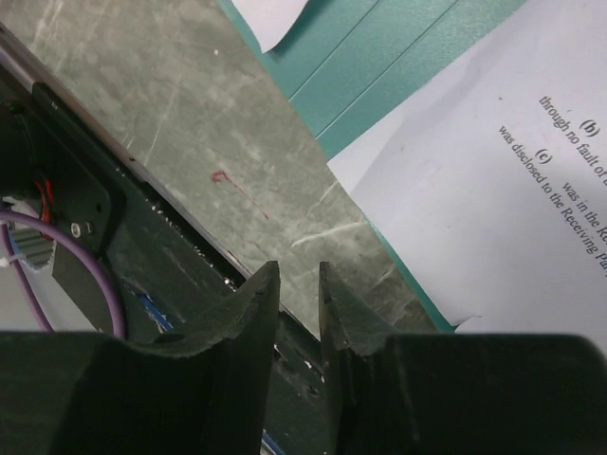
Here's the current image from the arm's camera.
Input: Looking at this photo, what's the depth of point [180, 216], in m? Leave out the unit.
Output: 0.21
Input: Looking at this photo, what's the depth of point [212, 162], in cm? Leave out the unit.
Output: 19
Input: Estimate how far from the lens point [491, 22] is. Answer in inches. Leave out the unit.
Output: 5
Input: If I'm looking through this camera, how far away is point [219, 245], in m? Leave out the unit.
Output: 0.20
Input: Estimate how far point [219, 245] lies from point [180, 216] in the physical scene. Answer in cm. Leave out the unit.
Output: 3
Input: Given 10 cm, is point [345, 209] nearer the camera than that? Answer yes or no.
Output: no
